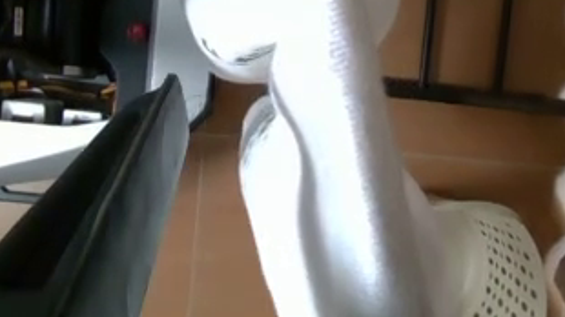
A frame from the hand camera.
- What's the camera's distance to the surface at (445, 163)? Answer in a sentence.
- It's roughly 1.205 meters from the lens.
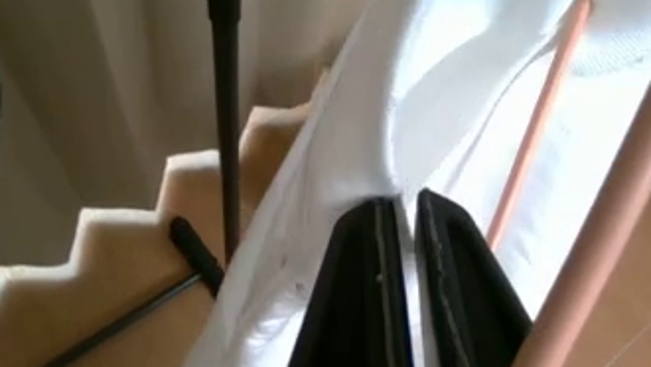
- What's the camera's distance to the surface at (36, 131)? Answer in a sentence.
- It's roughly 0.953 meters from the lens.
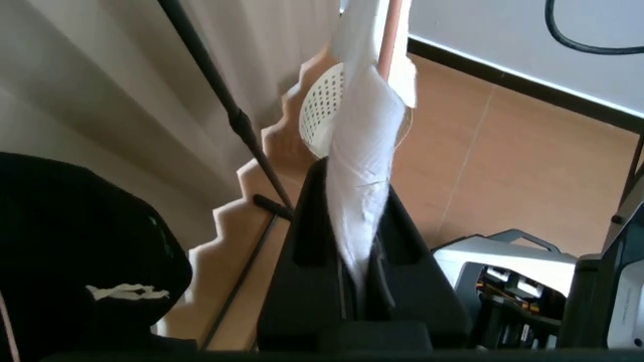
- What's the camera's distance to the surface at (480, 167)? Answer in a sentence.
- It's roughly 1.323 meters from the lens.
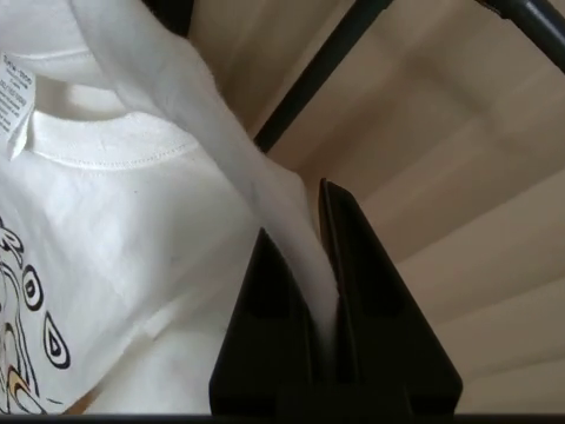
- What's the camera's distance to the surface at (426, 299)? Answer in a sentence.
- It's roughly 0.786 meters from the lens.
